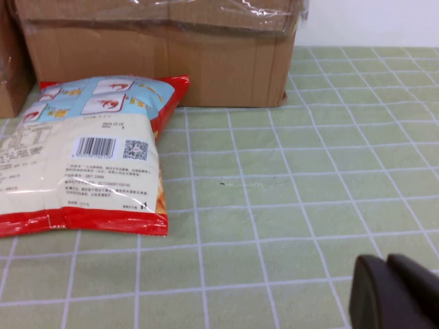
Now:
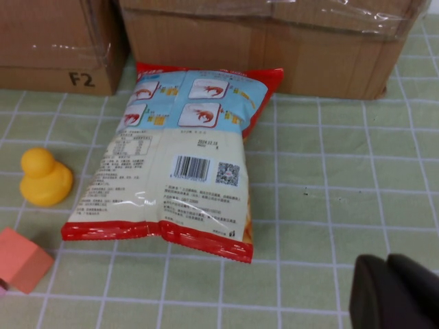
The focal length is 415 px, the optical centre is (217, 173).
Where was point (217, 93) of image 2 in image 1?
[122, 87]
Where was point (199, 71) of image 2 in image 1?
[103, 76]
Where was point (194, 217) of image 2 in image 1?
[100, 194]
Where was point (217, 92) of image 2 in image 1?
[122, 87]
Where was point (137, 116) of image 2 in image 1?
[37, 113]
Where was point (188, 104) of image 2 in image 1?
[92, 98]
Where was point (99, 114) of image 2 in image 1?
[0, 133]
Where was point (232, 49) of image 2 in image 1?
[137, 59]
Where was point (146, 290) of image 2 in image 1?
[48, 289]
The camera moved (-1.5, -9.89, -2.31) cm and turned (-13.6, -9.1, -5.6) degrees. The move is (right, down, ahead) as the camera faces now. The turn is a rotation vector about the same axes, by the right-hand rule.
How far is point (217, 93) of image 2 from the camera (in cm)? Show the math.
In image 1: (122, 87)
Lens distortion: small
With the camera's turn undone = (122, 87) rotated by (13.6, 9.1, 5.6) degrees = (199, -26)
Disparity in y = -26 − 93 = -119 px
Pixels from centre = -26 − 173 = -199 px
Depth = (focal length × move down − pixels from centre × move ahead) / disparity = (415 × (-9.89) − (-199) × (-2.31)) / (-119) = (-4104.35 − 459.69) / (-119) = -4564.04 / (-119) = 38.4 cm
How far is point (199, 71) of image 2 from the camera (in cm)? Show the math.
In image 1: (103, 76)
Lens distortion: small
With the camera's turn undone = (103, 76) rotated by (13.6, 9.1, 5.6) degrees = (180, -40)
Disparity in y = -40 − 71 = -111 px
Pixels from centre = -40 − 173 = -213 px
Depth = (focal length × move down − pixels from centre × move ahead) / disparity = (415 × (-9.89) − (-213) × (-2.31)) / (-111) = (-4104.35 − 492.03) / (-111) = -4596.38 / (-111) = 41.4 cm
